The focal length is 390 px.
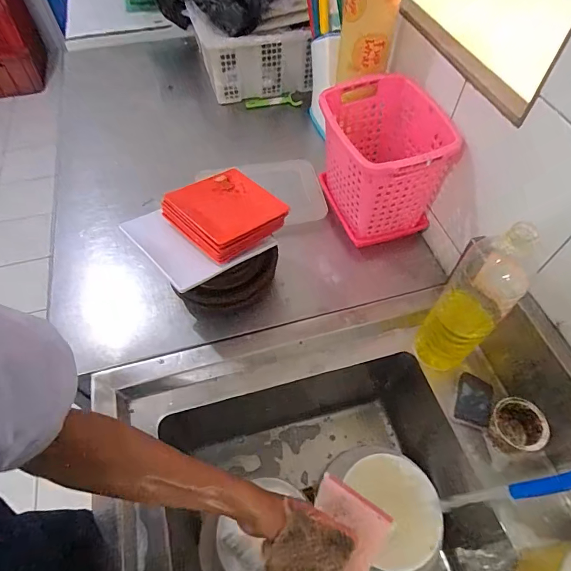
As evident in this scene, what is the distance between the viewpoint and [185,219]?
0.615 m

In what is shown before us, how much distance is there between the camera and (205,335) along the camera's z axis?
70.3 centimetres

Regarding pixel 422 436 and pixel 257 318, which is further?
pixel 422 436

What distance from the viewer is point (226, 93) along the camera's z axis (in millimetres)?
1076

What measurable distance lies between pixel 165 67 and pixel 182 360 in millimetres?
1007

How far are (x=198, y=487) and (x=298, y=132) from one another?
1.044 meters

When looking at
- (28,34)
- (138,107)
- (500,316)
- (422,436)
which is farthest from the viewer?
(28,34)

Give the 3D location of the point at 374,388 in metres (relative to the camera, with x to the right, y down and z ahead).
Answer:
(0.196, 0.226, 0.862)

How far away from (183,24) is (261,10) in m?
0.396

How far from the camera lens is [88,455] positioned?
1.334 ft

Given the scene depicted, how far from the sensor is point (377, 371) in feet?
2.812

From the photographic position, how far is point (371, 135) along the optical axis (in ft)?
2.772

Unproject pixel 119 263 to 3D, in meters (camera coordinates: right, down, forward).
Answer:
(-0.342, -0.046, 0.802)

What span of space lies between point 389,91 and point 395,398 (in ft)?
2.053

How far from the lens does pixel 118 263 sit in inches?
31.49

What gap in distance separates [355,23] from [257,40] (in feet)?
1.030

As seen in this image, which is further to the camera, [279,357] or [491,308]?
[279,357]

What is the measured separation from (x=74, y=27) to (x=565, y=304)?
8.578 ft

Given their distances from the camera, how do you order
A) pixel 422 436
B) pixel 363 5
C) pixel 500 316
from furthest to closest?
pixel 422 436, pixel 363 5, pixel 500 316

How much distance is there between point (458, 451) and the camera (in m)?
0.799

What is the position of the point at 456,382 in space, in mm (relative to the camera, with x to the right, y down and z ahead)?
(284, 161, 653)

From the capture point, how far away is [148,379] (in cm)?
65.6

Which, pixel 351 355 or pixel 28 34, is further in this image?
pixel 28 34
